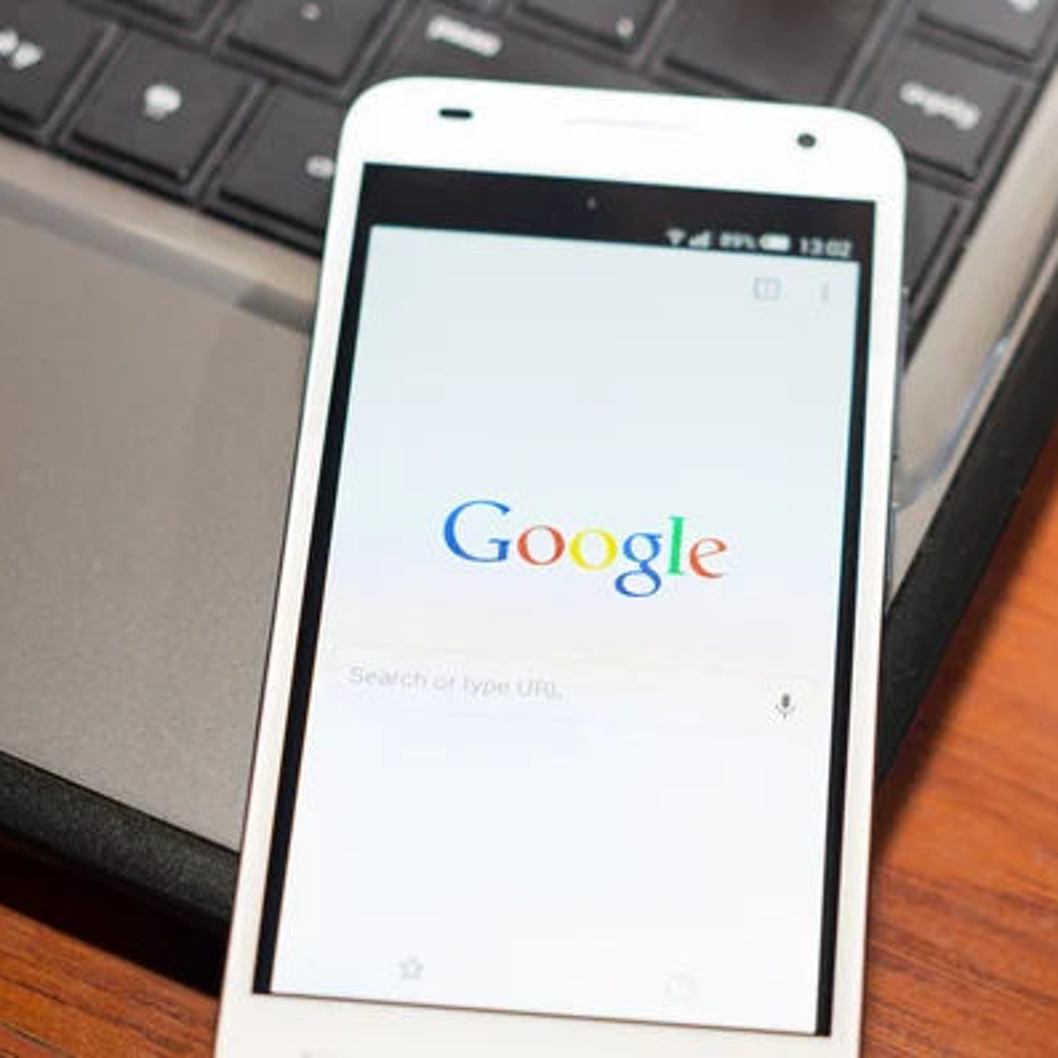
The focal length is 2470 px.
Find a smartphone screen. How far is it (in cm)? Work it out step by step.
Location: (582, 606)
Edges: (534, 1014), (622, 190)
Apparent span = sqrt((622 - 534)^2 + (1014 - 190)^2) = 829 px
True span: about 8.9 cm
Depth = focal length * true span / apparent span = 2470 * 8.9 / 829 = 26.5 cm
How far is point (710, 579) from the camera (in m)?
0.265
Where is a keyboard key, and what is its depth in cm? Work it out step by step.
Location: (161, 107)
Edges: (78, 121), (246, 97)
Apparent span = sqrt((246 - 78)^2 + (121 - 97)^2) = 170 px
True span: about 1.9 cm
Depth = focal length * true span / apparent span = 2470 * 1.9 / 170 = 27.6 cm
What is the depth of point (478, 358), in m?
0.273
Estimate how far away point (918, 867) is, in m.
0.273
